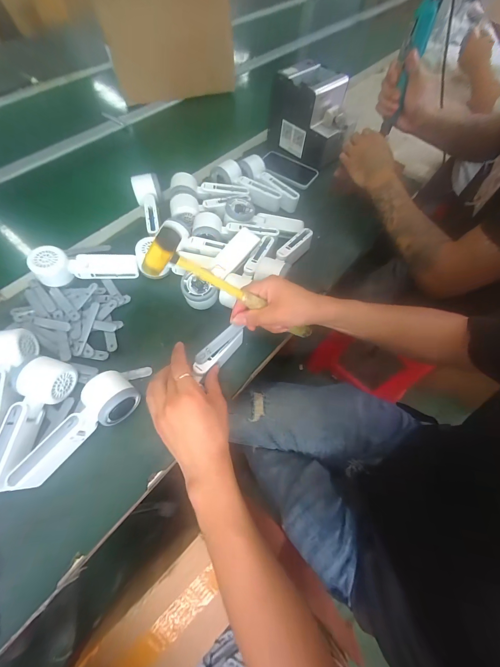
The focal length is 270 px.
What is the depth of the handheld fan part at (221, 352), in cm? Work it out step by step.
Edge pixels: (193, 373), (243, 329)
Real size ≈ 9.7 cm
Apparent size = √((243 − 193)² + (373 − 329)²) = 67 px
Distance from the camera = focal length × real size / apparent size = 270 × 9.7 / 67 = 39.1 cm
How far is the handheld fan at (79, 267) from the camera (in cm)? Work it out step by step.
Edge pixels: (27, 266), (138, 267)
Real size ≈ 20.0 cm
Apparent size = √((138 − 27)² + (267 − 266)²) = 111 px
Distance from the camera = focal length × real size / apparent size = 270 × 20.0 / 111 = 48.6 cm
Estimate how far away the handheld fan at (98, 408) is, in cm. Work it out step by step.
Edge pixels: (3, 492), (122, 373)
Real size ≈ 22.1 cm
Apparent size = √((122 − 3)² + (492 − 373)²) = 168 px
Distance from the camera = focal length × real size / apparent size = 270 × 22.1 / 168 = 35.5 cm
